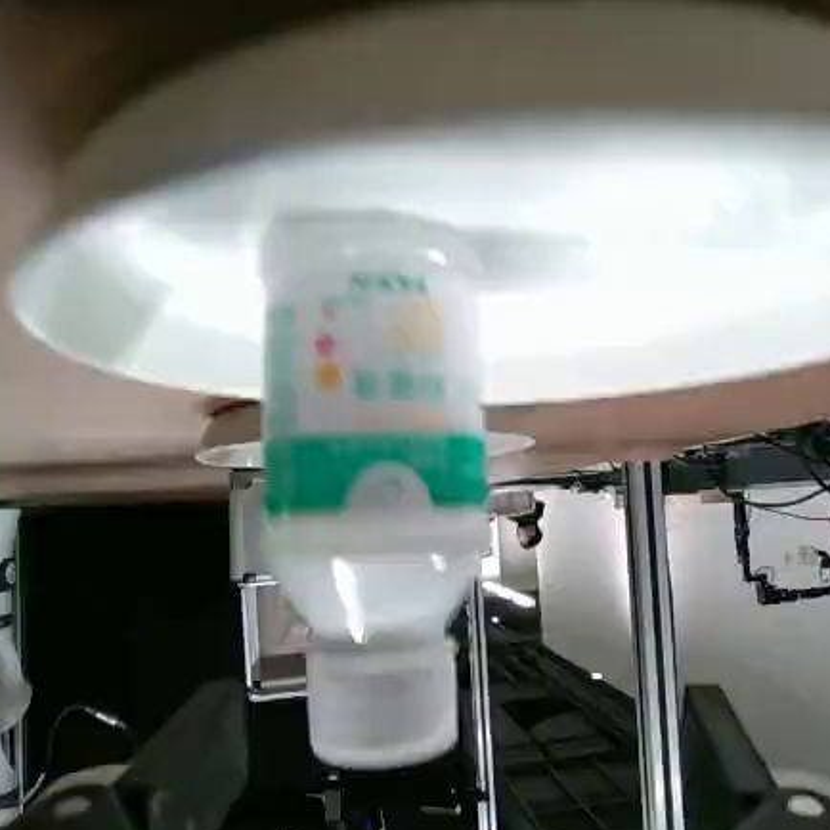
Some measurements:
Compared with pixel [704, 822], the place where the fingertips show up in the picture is higher.
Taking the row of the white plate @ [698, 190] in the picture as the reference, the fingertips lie below it.
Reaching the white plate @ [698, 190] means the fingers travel 4.2 cm to the right, 10.0 cm up and 1.2 cm back.
